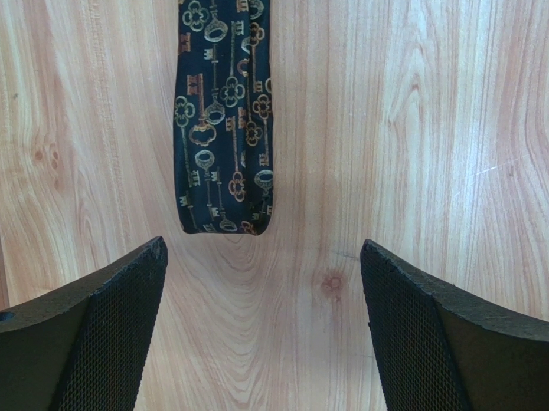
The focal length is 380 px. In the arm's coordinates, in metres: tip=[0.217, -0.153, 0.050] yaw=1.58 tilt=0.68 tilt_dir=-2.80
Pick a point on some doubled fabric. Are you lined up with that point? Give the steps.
Doubled fabric: at (221, 105)
Going straight down, the gripper lands at: (287, 219)
Error right in the image ≈ -0.024 m
Error up in the image ≈ 0.055 m
Image right, in the arm's axes = (cos(yaw), sin(yaw)) = (cos(1.58), sin(1.58)) = (-0.009, 1.000)
Image up, in the arm's axes = (-sin(yaw), cos(yaw)) = (-1.000, -0.009)
Move = error right × image right + error up × image up = -0.024 × (-0.009, 1.000) + 0.055 × (-1.000, -0.009) = (-0.055, -0.024) m
New position = tip + move = (0.217, -0.153) + (-0.055, -0.024) = (0.162, -0.177) m
Distance to move = √((-0.055)² + (-0.024)²) = 0.060 m
Lined up (within 0.02 m)? 0.060 ≥ 0.02, so no
